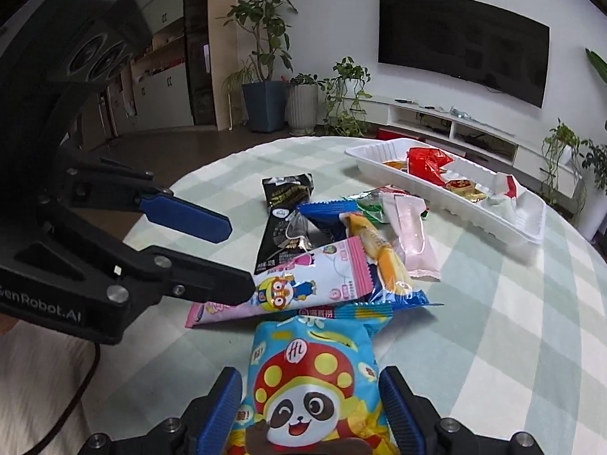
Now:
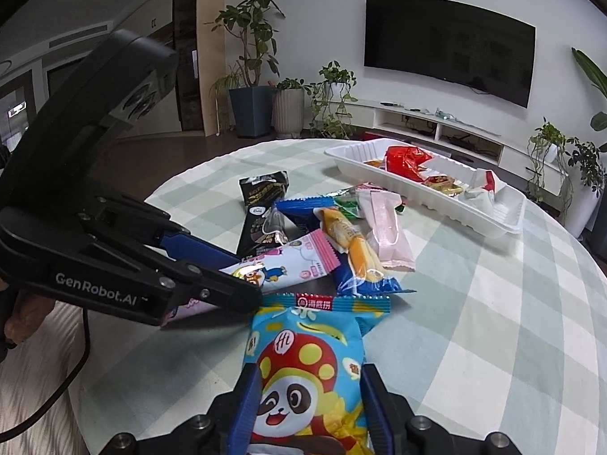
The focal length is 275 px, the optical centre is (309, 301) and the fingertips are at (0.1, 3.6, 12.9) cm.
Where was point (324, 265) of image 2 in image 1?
[356, 282]
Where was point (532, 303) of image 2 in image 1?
[552, 315]
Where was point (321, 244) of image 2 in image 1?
[357, 256]
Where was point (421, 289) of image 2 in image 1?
[447, 301]
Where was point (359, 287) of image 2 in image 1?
[388, 299]
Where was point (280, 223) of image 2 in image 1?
[304, 227]
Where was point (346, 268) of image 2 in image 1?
[376, 281]
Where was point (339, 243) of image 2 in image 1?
[368, 253]
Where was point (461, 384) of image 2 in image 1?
[485, 398]
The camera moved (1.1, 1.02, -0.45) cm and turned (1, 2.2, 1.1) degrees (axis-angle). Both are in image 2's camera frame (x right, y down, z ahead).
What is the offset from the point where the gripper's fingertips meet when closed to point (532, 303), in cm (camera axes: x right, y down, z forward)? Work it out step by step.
Match in image 1: (552, 315)
Lens distortion: too large to triangulate
Depth ≈ 19.2 cm
Right of the camera ≈ 20.6 cm
Down from the camera ≈ 0.2 cm
From the fingertips = (right, down, depth) - fingertips = (20.6, 0.2, 19.2) - (0.1, 3.6, 12.9) = (20.5, -3.4, 6.3) cm
Would closing now pinch that exact spot? no
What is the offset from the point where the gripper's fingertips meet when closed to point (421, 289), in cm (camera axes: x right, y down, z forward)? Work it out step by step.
Match in image 1: (447, 301)
Lens distortion: noticeable, but triangulation still works here
Corrected for the turn = (447, 301) rotated by (-1, -2.2, -1.1) degrees = (434, 303)
Parallax in y = 303 - 289 = 14 px
Pixels from centre = 303 - 301 = 2 px
Depth = (focal length * move down - pixels from centre * move ahead) / parallax = (275 * 1.02 - 2 * (-0.45)) / 14 = (280.5 - (-0.9)) / 14 = 281.4 / 14 = 20.1 cm
Right of the camera ≈ 8.7 cm
Down from the camera ≈ -1.0 cm
From the fingertips = (right, down, depth) - fingertips = (8.7, -1.0, 20.1) - (0.1, 3.6, 12.9) = (8.6, -4.6, 7.2) cm
Would closing now pinch that exact spot? no
